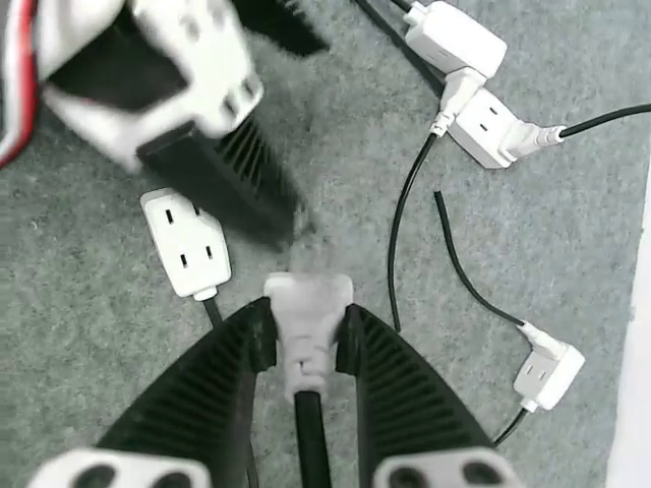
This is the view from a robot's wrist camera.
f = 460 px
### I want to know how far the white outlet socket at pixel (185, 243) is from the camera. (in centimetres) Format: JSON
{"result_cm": 21.1}

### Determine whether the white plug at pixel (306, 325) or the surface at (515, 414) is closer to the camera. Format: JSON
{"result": "white plug at pixel (306, 325)"}

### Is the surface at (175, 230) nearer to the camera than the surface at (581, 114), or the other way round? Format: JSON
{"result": "surface at (175, 230)"}

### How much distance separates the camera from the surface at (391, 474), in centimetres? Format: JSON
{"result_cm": 7.4}

